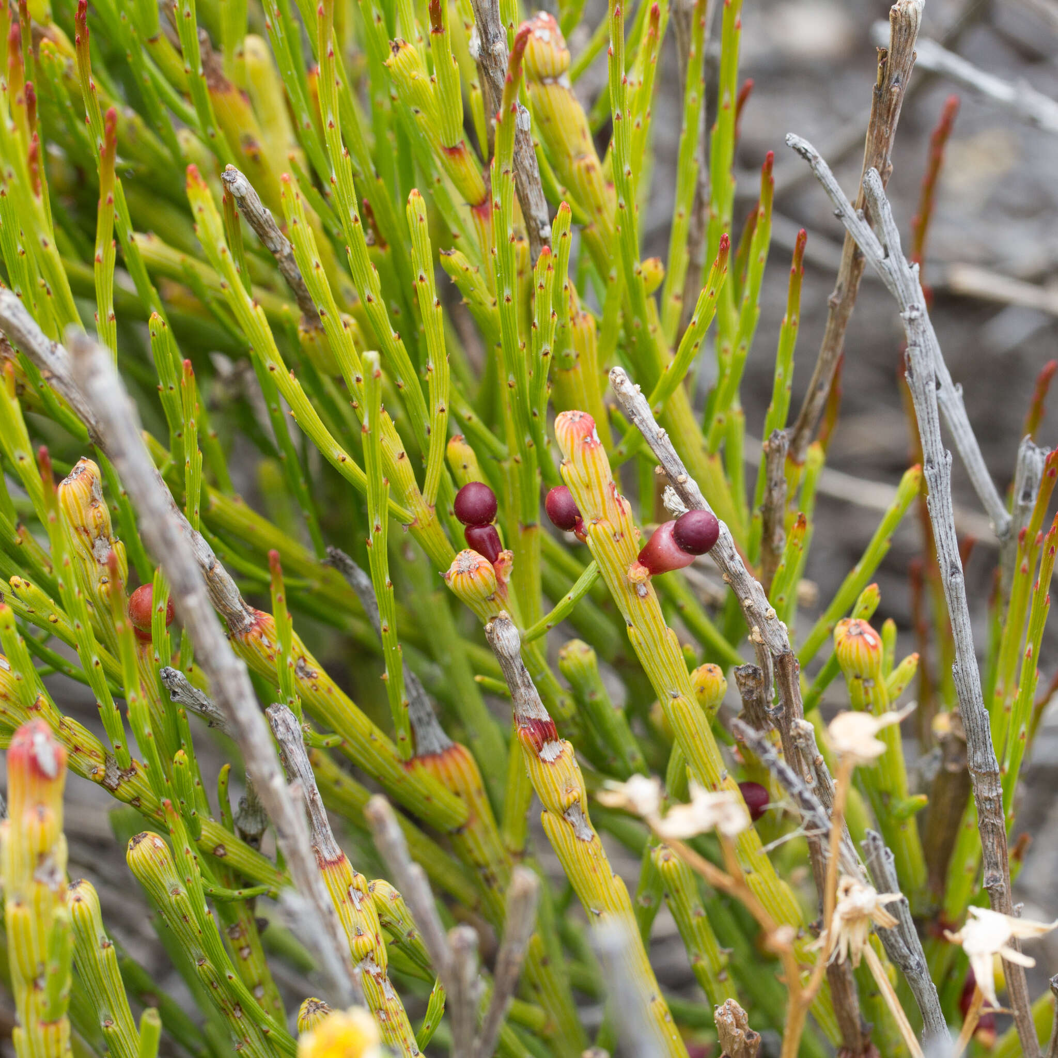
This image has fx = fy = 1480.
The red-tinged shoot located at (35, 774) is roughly 0.2 in across.
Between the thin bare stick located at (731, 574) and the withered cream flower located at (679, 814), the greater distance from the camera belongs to the thin bare stick.
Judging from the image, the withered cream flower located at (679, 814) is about 0.6 in long.
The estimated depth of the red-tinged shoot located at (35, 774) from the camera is 6.0 in.
